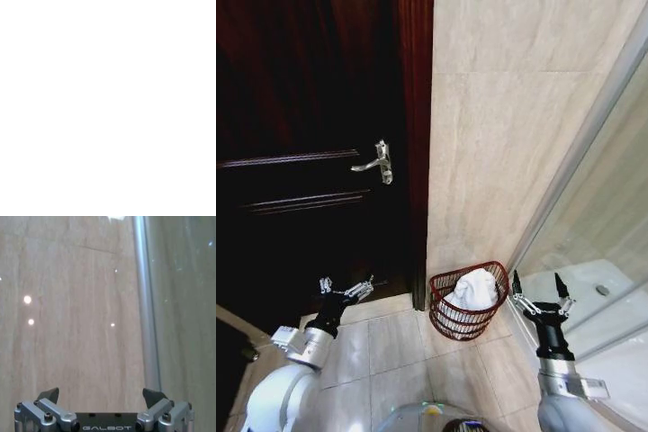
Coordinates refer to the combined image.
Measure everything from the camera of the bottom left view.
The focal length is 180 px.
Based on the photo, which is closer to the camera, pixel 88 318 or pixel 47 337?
pixel 47 337

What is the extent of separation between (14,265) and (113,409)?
1.512ft

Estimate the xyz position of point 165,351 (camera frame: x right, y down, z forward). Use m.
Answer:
(0.202, 0.075, 0.638)

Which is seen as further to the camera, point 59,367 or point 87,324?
point 87,324

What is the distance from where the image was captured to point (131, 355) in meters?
0.614

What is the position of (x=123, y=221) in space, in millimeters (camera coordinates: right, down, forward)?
(64, -320, 755)

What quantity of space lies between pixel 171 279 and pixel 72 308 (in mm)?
428

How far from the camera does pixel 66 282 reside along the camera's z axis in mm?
588

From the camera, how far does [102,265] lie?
25.96 inches

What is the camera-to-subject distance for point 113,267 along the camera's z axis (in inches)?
26.64

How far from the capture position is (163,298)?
2.283 ft

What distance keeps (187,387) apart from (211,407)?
0.122 m

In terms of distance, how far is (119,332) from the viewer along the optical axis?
0.618 metres

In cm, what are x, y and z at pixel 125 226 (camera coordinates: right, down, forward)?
(7.0, -30.1, 75.1)

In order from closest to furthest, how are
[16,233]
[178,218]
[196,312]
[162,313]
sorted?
[16,233], [162,313], [196,312], [178,218]

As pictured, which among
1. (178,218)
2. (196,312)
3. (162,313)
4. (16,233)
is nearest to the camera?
(16,233)

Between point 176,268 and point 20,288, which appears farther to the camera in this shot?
point 176,268

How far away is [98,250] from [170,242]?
0.346 m

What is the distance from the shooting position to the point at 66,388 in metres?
0.504

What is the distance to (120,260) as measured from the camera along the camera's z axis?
69.8 cm

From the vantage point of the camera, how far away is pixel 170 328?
2.240 ft

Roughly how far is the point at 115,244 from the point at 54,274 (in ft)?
0.884

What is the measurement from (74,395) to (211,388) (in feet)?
1.796
